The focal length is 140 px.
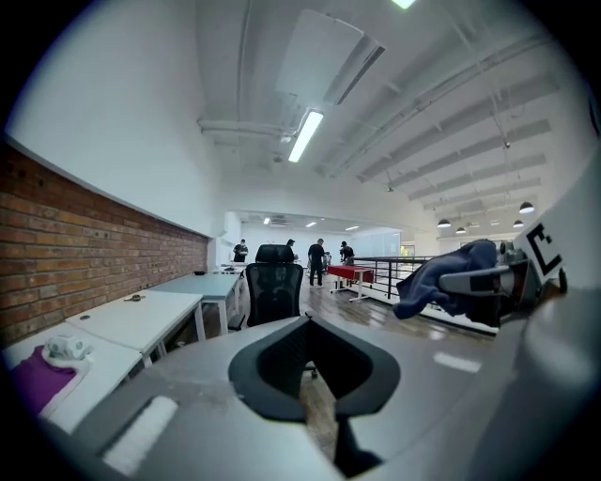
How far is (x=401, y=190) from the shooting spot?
182.83 inches

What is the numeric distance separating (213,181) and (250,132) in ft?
4.481

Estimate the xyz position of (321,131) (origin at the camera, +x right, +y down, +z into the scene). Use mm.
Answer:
(291, -2256, 2330)

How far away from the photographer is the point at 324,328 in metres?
0.086

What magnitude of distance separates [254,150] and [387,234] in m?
5.151

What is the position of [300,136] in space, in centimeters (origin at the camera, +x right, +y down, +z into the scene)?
(-10.2, -166.8, 182.9)

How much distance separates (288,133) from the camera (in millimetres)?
1671

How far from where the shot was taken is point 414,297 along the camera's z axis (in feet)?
0.598

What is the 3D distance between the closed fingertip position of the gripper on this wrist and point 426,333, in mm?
2445

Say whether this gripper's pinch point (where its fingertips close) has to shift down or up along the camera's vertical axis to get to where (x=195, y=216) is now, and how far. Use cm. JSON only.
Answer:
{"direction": "up", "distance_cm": 51.2}

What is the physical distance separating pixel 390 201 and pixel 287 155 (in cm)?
412.1

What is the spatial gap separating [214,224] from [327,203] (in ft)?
9.592

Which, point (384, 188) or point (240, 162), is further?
point (384, 188)

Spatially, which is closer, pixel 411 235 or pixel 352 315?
pixel 352 315

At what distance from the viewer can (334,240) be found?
5.624m

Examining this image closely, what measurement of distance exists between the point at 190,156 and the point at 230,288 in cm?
172.9

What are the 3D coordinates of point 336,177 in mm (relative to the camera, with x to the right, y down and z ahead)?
(885, -2072, 3912)

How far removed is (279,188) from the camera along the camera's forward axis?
3.436 m

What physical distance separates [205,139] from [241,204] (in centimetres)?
165.7

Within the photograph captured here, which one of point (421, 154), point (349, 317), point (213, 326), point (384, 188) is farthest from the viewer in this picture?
point (384, 188)

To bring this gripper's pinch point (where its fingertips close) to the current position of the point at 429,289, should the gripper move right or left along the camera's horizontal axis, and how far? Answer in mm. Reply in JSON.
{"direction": "right", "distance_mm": 172}

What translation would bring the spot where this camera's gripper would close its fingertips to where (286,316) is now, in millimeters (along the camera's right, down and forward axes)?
(-188, 574, 1096)

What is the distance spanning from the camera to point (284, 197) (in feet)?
11.395

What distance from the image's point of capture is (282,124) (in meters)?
1.890

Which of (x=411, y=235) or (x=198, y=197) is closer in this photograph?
(x=198, y=197)

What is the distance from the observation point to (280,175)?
3447mm

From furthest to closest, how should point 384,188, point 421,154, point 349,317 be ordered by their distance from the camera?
1. point 384,188
2. point 421,154
3. point 349,317
